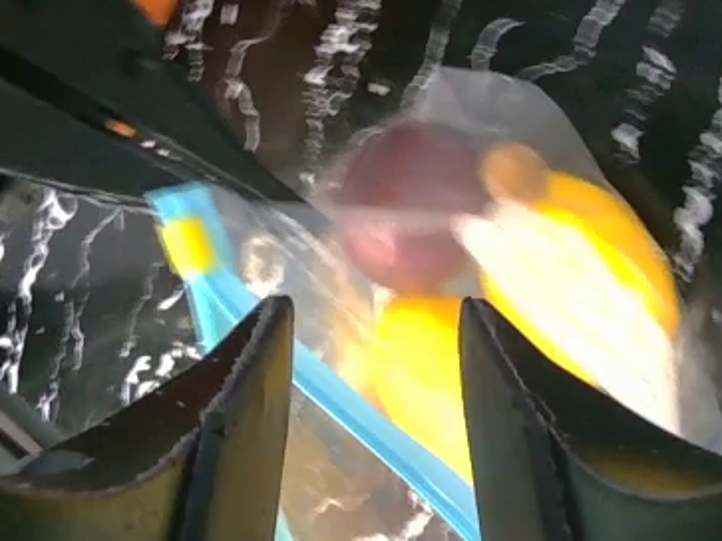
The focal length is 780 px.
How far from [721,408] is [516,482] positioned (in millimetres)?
276

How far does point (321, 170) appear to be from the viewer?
1.326 feet

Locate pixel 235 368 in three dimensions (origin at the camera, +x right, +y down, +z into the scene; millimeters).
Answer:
(-17, 13, 107)

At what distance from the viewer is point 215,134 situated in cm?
20.9

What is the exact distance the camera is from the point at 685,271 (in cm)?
32.7

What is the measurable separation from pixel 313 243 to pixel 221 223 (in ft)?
0.103

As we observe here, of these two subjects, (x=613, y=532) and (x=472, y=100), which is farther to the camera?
(x=472, y=100)

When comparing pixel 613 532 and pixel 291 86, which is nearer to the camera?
pixel 613 532

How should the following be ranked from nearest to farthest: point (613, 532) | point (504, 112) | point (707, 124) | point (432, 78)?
point (613, 532) < point (707, 124) < point (504, 112) < point (432, 78)

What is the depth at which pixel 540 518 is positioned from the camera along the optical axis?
7.6 centimetres

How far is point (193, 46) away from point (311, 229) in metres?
0.244

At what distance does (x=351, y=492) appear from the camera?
41.8cm

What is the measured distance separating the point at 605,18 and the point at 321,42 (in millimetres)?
144

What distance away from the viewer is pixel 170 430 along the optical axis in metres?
0.086

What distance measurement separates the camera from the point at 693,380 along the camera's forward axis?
1.085ft

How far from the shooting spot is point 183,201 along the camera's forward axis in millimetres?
211

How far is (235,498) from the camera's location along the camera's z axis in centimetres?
9.3

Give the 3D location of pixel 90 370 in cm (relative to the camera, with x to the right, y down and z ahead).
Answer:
(-16.9, 6.2, 49.8)

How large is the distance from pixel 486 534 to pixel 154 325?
382 mm

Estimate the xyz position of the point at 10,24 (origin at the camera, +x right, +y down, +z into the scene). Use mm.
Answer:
(-74, -52, 163)

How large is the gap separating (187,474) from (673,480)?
0.044 meters

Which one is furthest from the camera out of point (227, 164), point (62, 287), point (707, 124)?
point (62, 287)

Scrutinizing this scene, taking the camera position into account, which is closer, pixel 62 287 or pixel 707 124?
pixel 707 124
